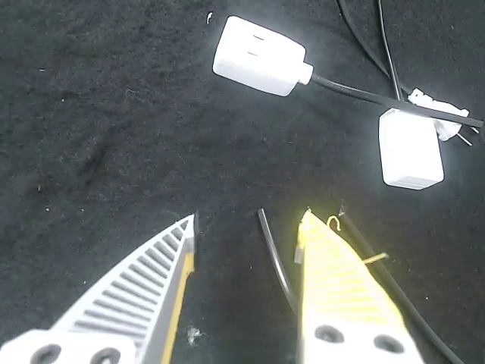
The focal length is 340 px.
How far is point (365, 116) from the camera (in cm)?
22.7
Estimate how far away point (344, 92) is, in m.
0.219
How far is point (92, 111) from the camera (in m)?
0.186
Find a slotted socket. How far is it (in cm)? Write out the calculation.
Pixel: (258, 58)
Edge pixels: (218, 42), (311, 77)
Span in pixels = sqrt((311 - 218)^2 + (77 - 42)^2) = 99 px
Actual span ≈ 5.7 cm
Depth = focal length * actual span / span in pixels = 340 * 5.7 / 99 = 19.6 cm
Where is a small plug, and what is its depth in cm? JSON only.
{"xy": [444, 124], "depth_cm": 22.7}
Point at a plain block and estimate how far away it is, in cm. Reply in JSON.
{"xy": [409, 148], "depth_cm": 20.3}
